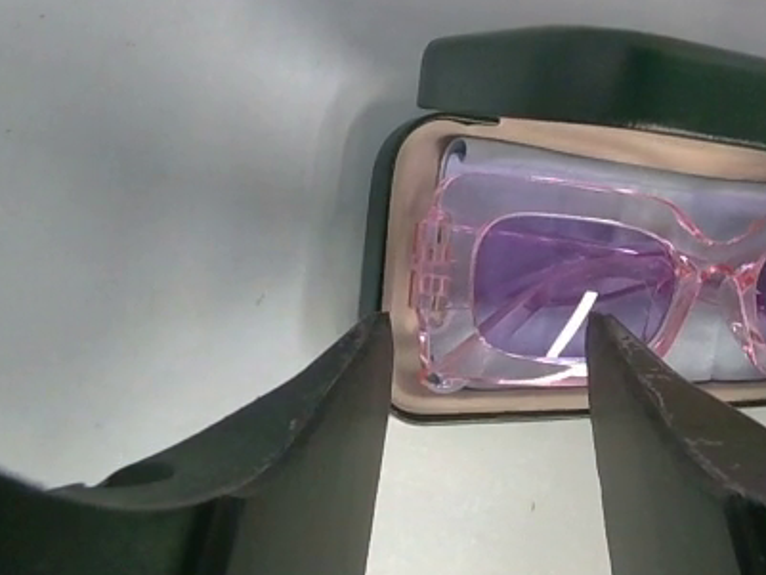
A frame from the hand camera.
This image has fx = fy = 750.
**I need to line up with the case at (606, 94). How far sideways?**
1.7 centimeters right

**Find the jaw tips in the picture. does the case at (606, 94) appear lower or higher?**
higher

